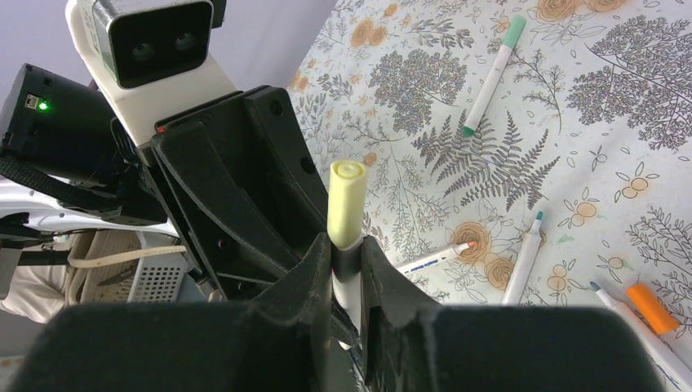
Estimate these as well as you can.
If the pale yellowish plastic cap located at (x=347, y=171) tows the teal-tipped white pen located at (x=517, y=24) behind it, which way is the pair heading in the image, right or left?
left
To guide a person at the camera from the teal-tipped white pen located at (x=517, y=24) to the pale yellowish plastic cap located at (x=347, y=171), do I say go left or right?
left
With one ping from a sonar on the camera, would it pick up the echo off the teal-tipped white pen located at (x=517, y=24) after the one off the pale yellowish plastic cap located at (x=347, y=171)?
yes
